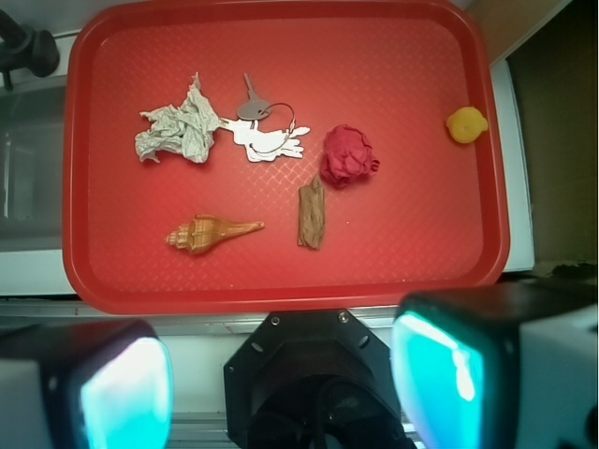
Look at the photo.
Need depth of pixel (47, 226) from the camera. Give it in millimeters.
285 millimeters.
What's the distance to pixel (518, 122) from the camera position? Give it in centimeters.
29.3 centimeters.
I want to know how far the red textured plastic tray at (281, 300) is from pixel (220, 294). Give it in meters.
0.053 meters.
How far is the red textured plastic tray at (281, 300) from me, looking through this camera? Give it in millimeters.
258 millimeters.
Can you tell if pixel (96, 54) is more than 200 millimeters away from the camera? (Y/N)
Y.
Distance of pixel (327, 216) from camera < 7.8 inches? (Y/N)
N.
